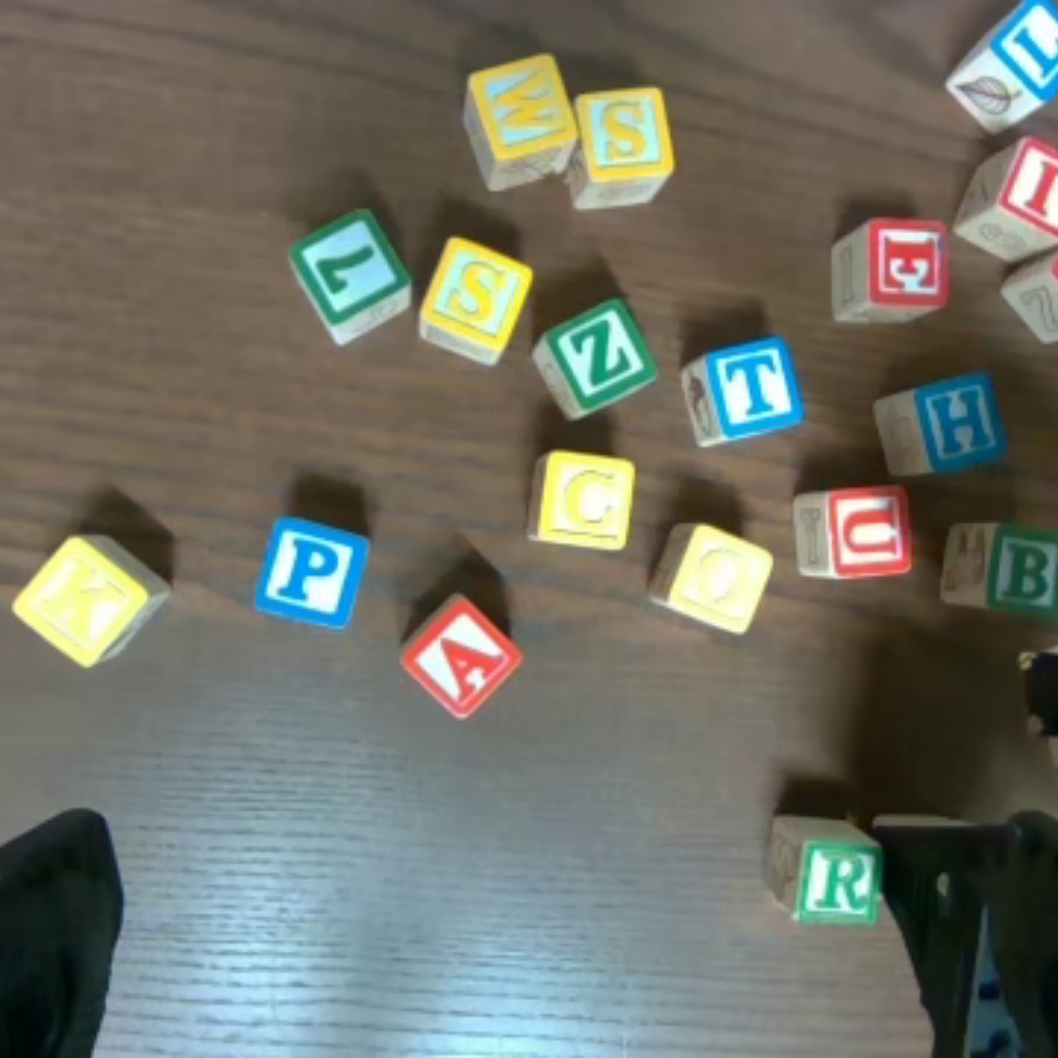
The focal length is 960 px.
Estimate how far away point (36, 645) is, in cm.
32.3
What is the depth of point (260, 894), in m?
0.33
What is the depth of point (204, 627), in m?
0.33
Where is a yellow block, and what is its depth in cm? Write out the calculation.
Location: (586, 483)
Opposite edges: (536, 495), (629, 506)
Apparent span = sqrt((629 - 536)**2 + (506 - 495)**2) = 94 px
True span ~ 3.2 cm
Distance from the camera = focal length * true span / apparent span = 960 * 3.2 / 94 = 32.7 cm
